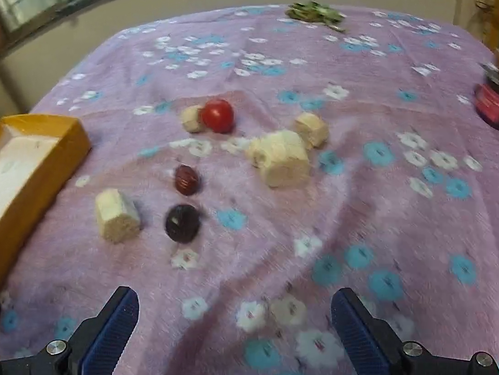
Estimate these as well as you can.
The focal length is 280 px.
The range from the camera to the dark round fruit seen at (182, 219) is 180 millimetres.
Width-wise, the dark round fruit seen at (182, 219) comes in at 23 millimetres.
